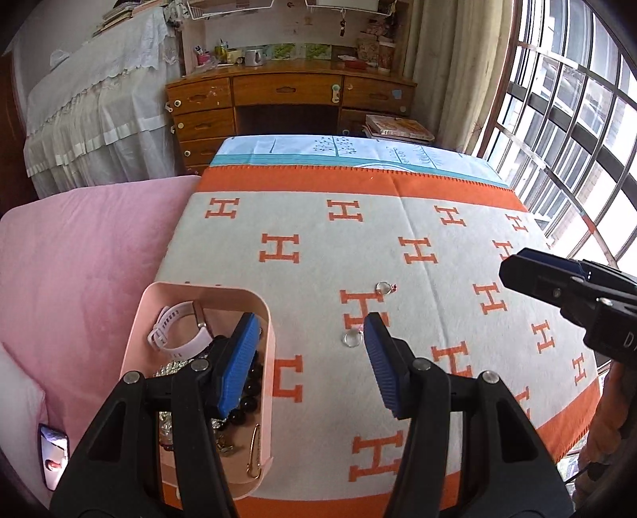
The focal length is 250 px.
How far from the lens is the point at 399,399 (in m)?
0.065

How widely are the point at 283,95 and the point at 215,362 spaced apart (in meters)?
1.140

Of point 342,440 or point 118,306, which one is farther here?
point 118,306

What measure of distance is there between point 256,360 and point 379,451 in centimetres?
13.8

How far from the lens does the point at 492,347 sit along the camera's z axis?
20.6 centimetres

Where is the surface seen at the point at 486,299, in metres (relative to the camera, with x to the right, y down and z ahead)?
(0.219, 0.063, 0.247)

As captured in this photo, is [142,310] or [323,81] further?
[323,81]

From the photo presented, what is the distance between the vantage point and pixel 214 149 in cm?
114.8

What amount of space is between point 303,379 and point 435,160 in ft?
1.635

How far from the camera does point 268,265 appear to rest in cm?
27.3

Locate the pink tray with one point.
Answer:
(272, 358)

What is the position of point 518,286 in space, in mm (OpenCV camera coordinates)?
(111, 20, 96)

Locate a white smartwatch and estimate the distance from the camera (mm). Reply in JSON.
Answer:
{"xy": [179, 332], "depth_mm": 212}

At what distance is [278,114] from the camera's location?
1.080 metres

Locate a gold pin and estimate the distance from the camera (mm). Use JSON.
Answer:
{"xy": [253, 449], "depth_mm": 148}

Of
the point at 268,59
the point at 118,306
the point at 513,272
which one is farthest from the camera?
the point at 268,59

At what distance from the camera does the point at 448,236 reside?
31.5 centimetres

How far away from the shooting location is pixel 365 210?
1.114 ft

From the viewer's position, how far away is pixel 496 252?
0.978 ft

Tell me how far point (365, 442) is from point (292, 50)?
1739mm
